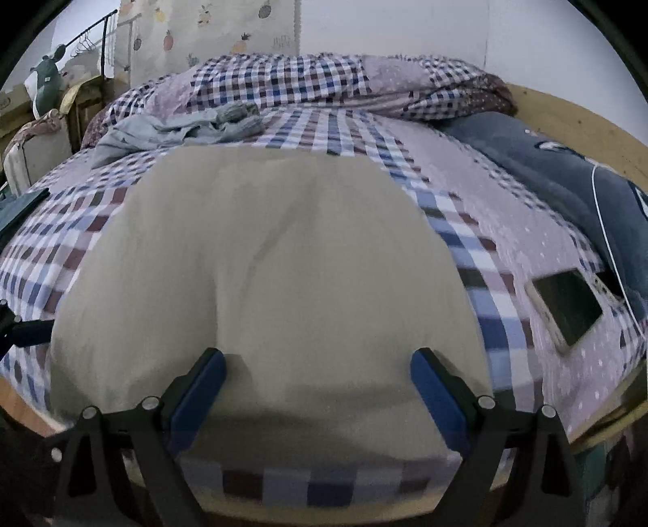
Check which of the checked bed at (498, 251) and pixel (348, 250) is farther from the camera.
The checked bed at (498, 251).
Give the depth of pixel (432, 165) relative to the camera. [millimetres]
395 mm.
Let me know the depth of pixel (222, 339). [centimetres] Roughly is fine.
11 cm.
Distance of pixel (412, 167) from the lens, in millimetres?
371 mm.
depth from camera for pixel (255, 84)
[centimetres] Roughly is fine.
65 cm.
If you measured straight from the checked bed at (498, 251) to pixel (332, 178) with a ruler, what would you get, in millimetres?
170 mm.
